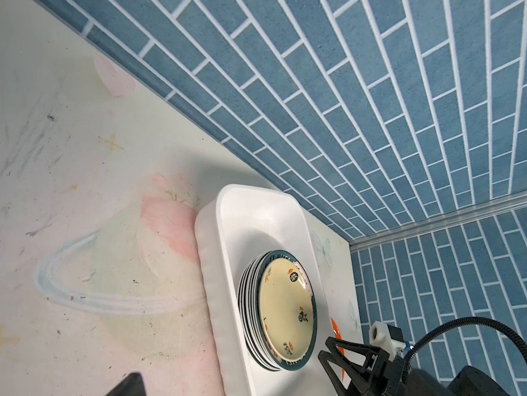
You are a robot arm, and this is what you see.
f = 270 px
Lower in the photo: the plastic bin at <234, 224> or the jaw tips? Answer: The jaw tips
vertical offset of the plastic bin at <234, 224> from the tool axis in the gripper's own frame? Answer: Down by 116mm
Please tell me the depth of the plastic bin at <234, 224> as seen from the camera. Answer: 465mm
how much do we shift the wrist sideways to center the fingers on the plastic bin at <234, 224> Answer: Left by 66mm
